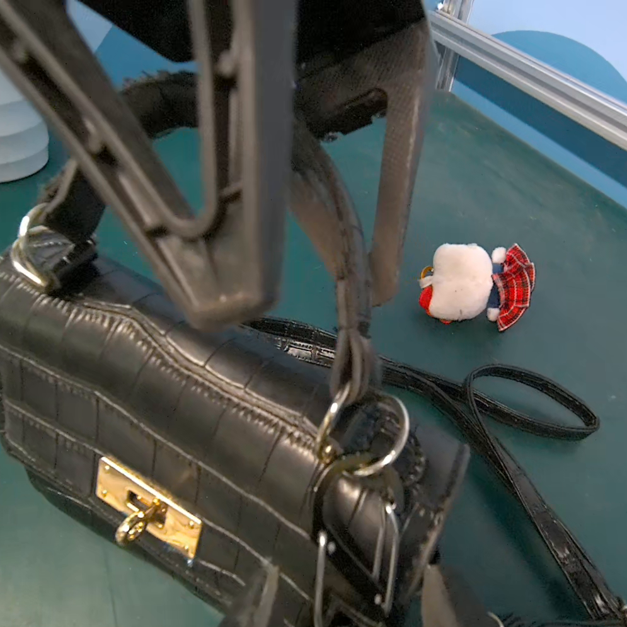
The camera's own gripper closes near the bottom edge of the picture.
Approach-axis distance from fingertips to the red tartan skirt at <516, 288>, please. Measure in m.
0.268 m
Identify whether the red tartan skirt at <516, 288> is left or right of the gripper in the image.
right
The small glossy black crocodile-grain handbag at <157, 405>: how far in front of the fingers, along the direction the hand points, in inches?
2.3 in
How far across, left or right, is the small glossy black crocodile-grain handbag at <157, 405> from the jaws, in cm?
left by 6.3 cm
